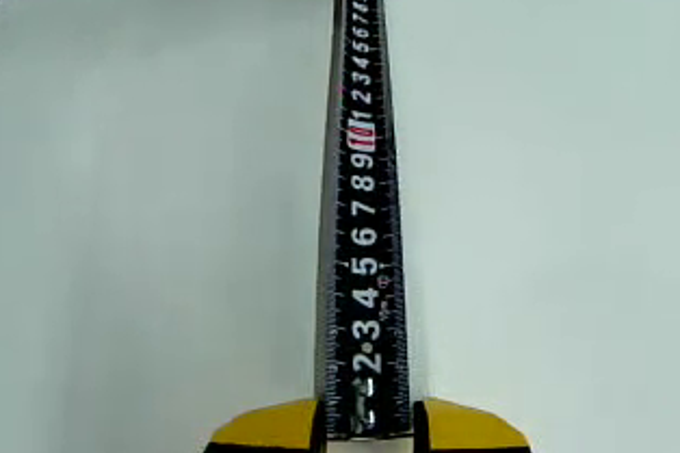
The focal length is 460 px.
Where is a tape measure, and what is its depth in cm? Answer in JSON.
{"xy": [364, 389], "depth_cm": 11.3}
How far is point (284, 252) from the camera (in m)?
0.155
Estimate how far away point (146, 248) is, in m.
0.154
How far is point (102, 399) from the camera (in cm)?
12.4
